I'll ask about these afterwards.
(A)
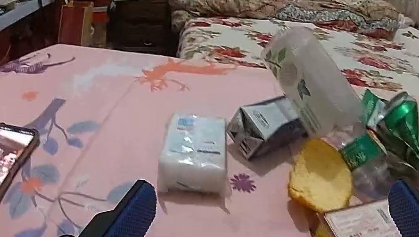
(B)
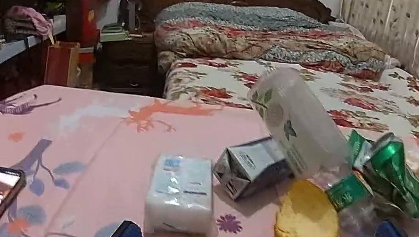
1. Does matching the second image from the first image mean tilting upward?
yes
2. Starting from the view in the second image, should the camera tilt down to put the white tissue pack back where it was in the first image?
yes
